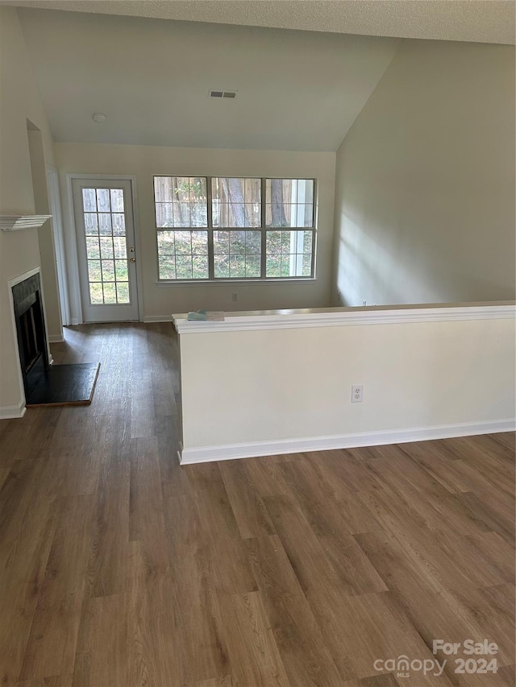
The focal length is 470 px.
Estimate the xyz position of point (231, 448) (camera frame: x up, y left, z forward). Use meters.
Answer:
(-0.63, 0.16, 2.83)

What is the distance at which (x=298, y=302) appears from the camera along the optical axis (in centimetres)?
711

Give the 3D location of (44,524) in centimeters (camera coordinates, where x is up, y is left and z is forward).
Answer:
(-86, 101, 222)

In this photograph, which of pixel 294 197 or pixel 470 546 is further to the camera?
pixel 294 197

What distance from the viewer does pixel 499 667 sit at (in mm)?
1546

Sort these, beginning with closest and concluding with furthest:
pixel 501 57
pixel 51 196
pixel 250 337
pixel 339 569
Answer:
pixel 339 569 < pixel 250 337 < pixel 501 57 < pixel 51 196

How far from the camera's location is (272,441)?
2.88m

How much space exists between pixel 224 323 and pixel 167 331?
11.7 ft

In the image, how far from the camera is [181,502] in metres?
2.41

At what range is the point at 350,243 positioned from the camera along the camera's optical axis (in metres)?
6.31

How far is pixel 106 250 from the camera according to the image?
20.9 feet

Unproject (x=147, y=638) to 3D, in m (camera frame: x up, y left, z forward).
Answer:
(-1.03, 0.39, 1.64)

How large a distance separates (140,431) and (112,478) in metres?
0.60

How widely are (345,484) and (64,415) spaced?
211 cm

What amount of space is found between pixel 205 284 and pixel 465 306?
4.34 m

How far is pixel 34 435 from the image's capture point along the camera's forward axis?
3.15 metres

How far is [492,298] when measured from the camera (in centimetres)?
373

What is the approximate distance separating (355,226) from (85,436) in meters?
4.37

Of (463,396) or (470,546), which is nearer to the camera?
(470,546)

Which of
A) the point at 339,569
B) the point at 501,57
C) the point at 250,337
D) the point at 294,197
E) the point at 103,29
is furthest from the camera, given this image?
the point at 294,197

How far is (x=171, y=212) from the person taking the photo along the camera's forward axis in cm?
648

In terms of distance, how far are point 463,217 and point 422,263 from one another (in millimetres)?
685
